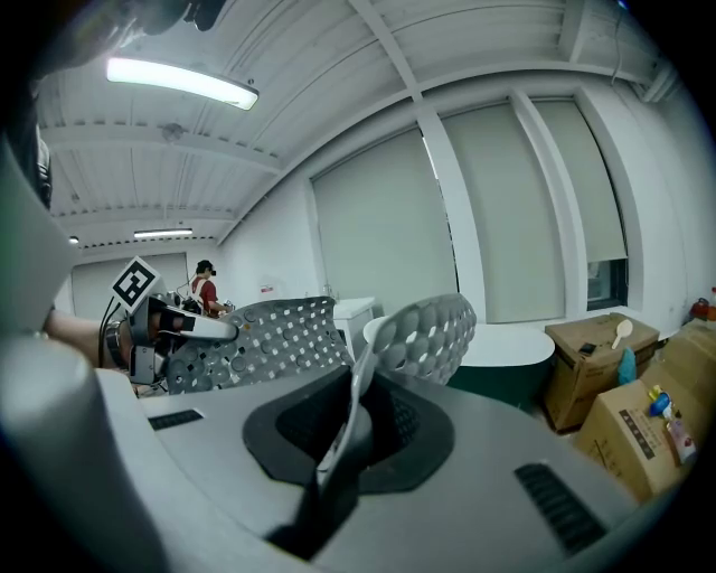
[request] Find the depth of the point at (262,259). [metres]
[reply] Depth: 2.774 m.
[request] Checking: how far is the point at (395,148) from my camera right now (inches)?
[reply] Looks like 59.0 in.
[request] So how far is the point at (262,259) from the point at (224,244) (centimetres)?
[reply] Looks like 235.8 cm.
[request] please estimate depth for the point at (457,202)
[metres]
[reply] 1.199 m.
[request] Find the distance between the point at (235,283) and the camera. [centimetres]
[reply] About 364.1 cm from the camera.
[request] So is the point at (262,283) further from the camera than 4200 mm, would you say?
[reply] No
